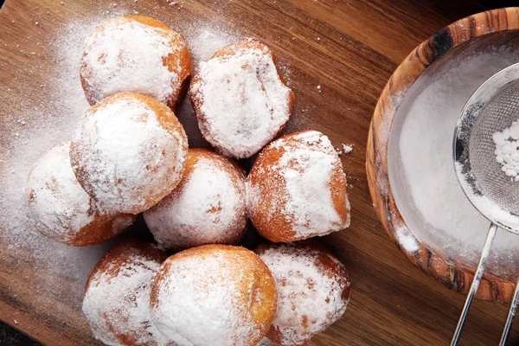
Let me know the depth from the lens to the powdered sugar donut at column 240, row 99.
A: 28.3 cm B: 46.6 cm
B
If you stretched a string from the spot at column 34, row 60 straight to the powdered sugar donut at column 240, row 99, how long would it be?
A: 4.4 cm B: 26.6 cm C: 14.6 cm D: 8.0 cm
C
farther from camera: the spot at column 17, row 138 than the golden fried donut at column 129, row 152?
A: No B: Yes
B
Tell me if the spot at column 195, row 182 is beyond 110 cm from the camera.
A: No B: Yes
A
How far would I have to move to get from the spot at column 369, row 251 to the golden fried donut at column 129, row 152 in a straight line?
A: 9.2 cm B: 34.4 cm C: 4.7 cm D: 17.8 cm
D
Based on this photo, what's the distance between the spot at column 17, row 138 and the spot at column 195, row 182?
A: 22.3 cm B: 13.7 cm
B
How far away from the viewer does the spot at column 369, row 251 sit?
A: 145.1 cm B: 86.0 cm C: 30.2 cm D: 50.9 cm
D
